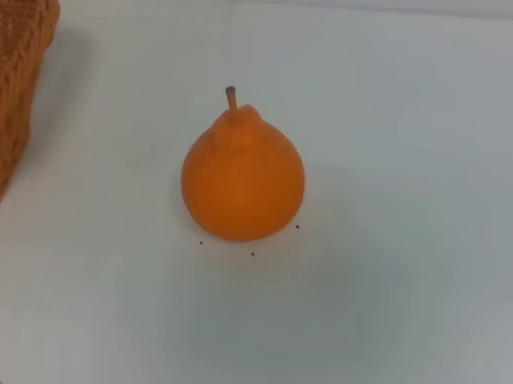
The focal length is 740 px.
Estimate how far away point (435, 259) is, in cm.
47.8
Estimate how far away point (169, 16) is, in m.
0.686
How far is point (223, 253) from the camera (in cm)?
49.0
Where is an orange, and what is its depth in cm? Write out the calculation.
Location: (241, 180)
Edges: (198, 226), (284, 135)
Apparent size = √((284 - 198)² + (226 - 135)²) = 125 px
True size ≈ 8.2 cm
Distance = focal length × true size / apparent size = 740 × 8.2 / 125 = 48.5 cm
